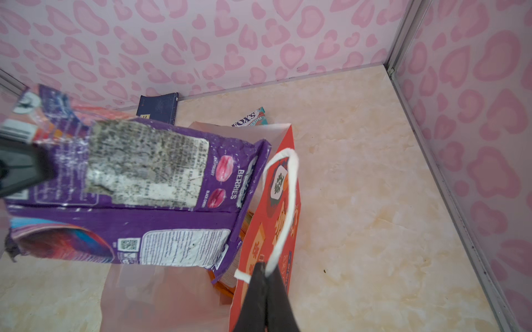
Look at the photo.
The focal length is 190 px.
For someone being photographed and looking back at this camera, is the barcode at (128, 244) on their left or right?
1) right 2) left
1

Nudging the barcode so it sits further from the image's vertical centre line means moving it which way, left or right?
1) right 2) left
2

For someone facing the lens head-on, which arm, right or left, would have to reach across their body to touch the purple snack packet at (146, 198)?
1) right 2) left
2

With pixel x growing to the right, is the purple snack packet at (146, 198)'s x-coordinate smaller or larger than the gripper's in the camera image?
1) larger 2) smaller
2

